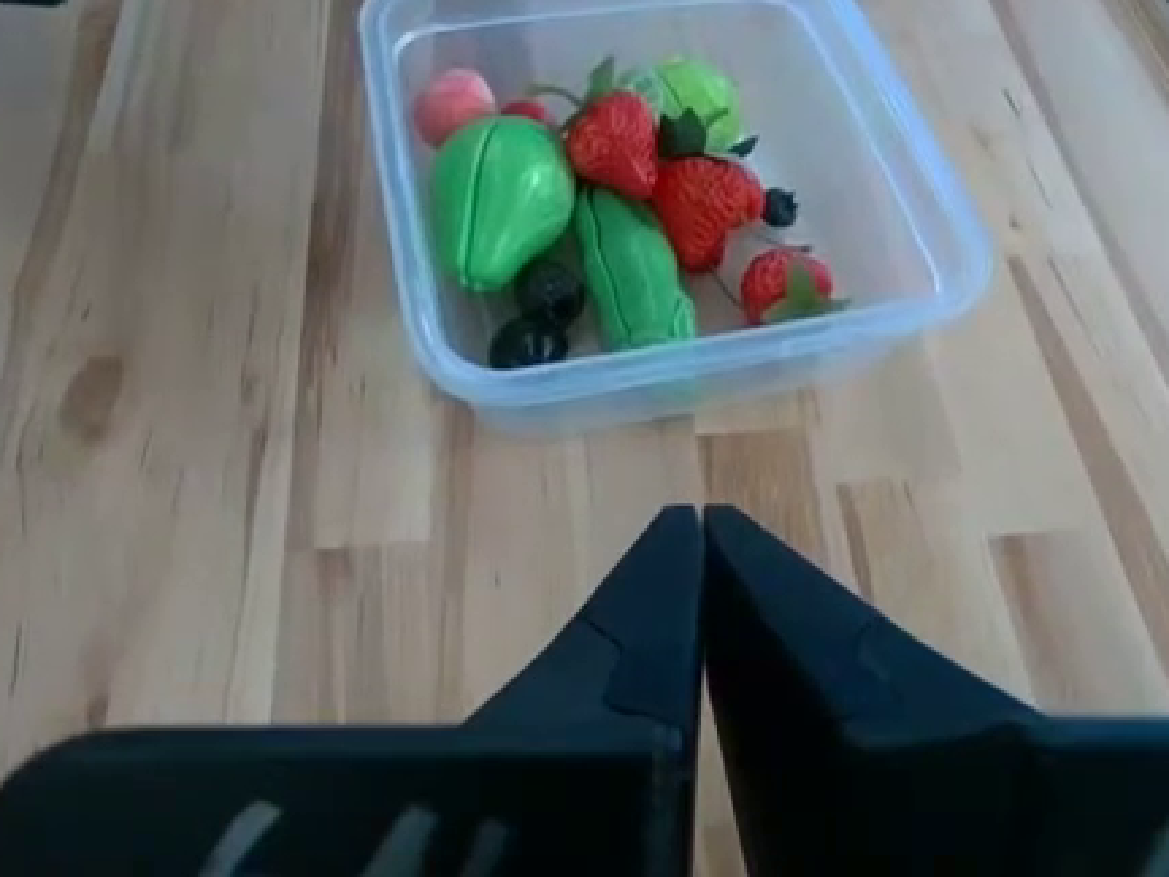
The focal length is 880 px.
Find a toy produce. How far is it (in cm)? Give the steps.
Position in the image: (504, 174)
Endpoints: (503, 117), (503, 288)
Apparent size = 288 - 117 = 171 px
Physical size ≈ 5.8 cm
Distance from the camera = focal length * physical size / apparent size = 880 * 5.8 / 171 = 29.8 cm
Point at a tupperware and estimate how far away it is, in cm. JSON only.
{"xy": [745, 6], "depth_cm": 33.5}
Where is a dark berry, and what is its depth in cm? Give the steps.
Position in the image: (545, 336)
Endpoints: (493, 342), (566, 342)
Apparent size = 566 - 493 = 73 px
Physical size ≈ 2.5 cm
Distance from the camera = focal length * physical size / apparent size = 880 * 2.5 / 73 = 30.1 cm
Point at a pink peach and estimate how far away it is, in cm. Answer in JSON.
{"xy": [455, 101], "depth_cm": 31.0}
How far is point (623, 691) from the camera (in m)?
0.062
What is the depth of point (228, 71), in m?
0.362
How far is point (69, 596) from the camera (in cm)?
25.6
